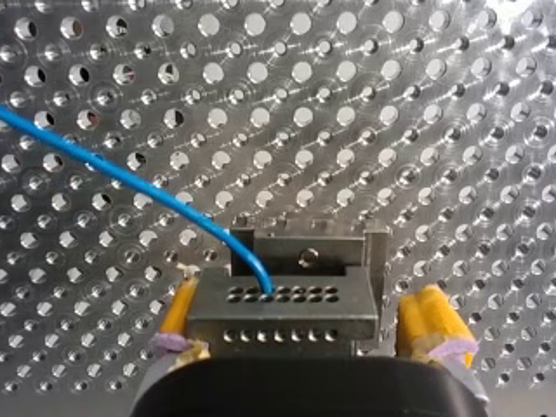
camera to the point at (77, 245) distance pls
11 inches

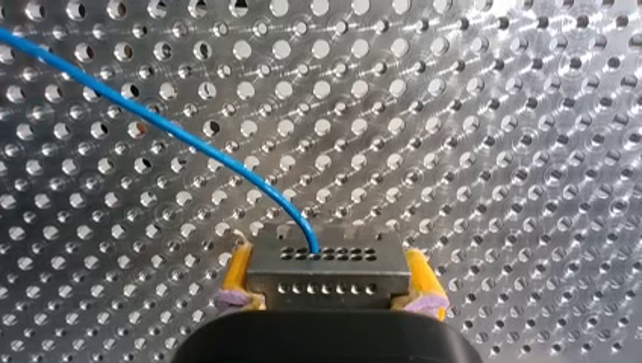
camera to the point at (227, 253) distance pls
11 inches

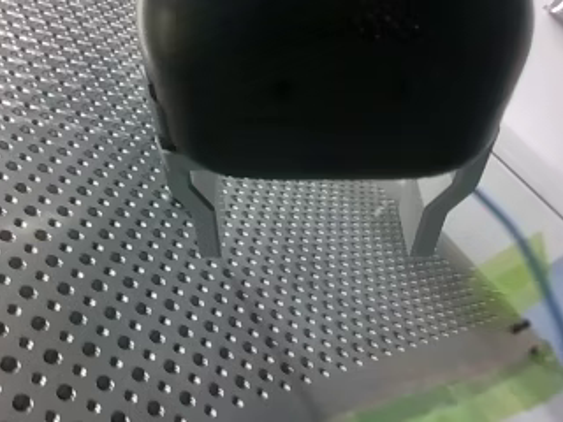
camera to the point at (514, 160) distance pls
44 inches

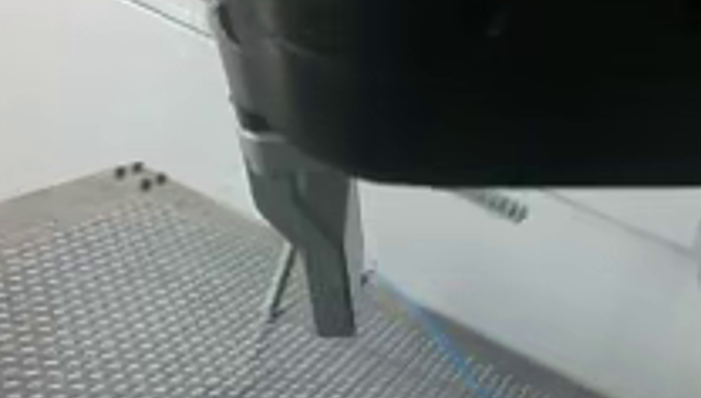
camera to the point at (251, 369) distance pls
32 inches

